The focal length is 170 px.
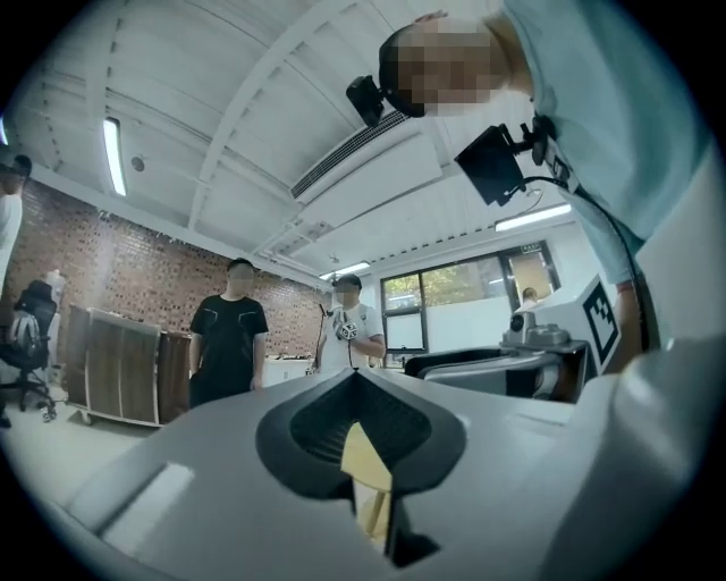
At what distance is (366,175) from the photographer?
1459mm

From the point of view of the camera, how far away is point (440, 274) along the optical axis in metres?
3.445

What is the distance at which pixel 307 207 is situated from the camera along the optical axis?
72.51 inches

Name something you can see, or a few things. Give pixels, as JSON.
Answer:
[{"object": "box", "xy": [371, 478]}]

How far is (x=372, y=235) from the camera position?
3.008 m

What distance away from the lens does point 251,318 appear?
105.2cm

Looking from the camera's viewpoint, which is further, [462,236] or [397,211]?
[462,236]

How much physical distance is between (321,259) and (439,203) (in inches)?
106.23

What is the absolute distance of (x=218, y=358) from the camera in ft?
2.729

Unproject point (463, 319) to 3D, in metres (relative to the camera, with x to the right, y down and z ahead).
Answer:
(1.955, 0.595, 2.967)

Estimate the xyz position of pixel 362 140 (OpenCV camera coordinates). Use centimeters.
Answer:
(0.7, -122.6, 114.4)

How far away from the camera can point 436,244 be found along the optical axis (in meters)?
3.188

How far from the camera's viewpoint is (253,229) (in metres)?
2.691

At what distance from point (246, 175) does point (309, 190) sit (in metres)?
0.957

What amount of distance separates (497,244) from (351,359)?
324.8cm

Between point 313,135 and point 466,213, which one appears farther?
point 466,213

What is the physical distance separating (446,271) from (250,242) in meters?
4.111

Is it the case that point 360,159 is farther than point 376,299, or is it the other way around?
point 376,299
